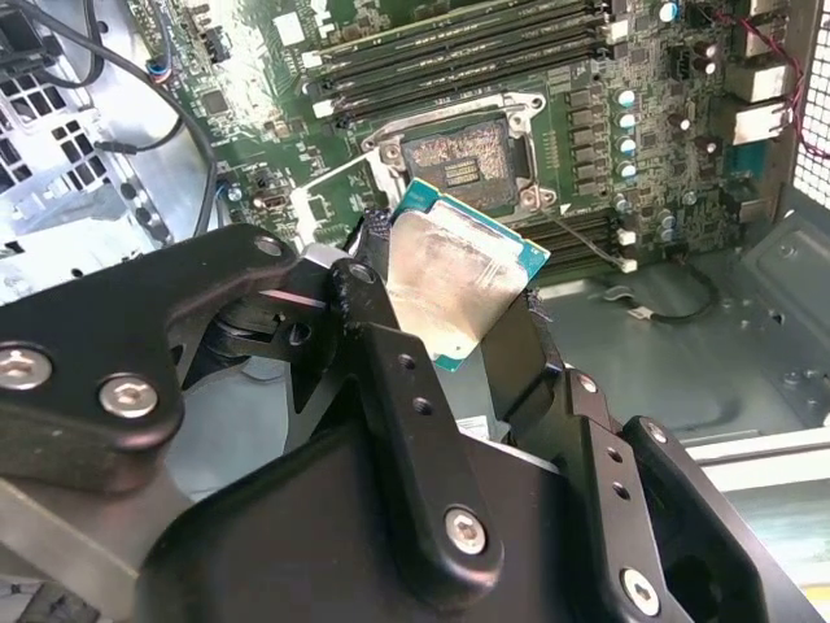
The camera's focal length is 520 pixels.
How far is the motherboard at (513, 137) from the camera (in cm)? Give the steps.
Real size ≈ 29.6 cm
Edges: (212, 137), (773, 137)
Apparent size = 773 - 212 = 561 px
Distance from the camera = focal length · real size / apparent size = 520 · 29.6 / 561 = 27.4 cm
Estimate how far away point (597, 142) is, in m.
0.285
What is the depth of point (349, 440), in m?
0.075
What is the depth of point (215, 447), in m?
0.300
